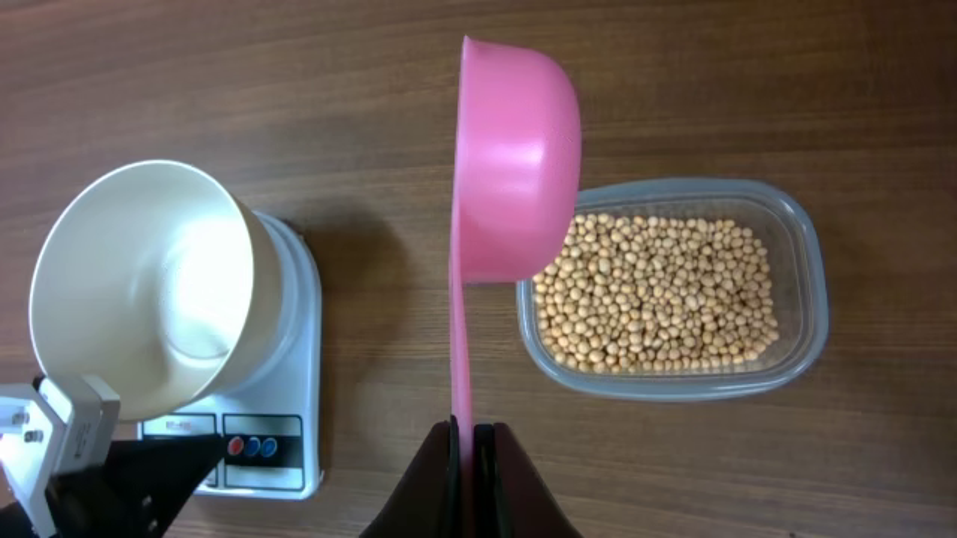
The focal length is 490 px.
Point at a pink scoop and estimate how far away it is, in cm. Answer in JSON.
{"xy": [519, 124], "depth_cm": 10.6}
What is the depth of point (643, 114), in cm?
35.8
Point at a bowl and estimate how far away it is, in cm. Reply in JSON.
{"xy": [742, 201], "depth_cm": 26.9}
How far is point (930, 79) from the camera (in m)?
0.321
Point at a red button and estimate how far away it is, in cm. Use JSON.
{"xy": [234, 449], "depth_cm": 36.1}
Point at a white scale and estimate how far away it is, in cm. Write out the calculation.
Location: (263, 413)
Opposite edges: (208, 493), (320, 291)
Size in the image = sqrt((320 - 208)^2 + (493 - 291)^2) = 231 px
Physical size: about 17.5 cm
Distance from the camera = focal length * physical size / size in the image = 490 * 17.5 / 231 = 37.1 cm
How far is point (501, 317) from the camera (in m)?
0.354
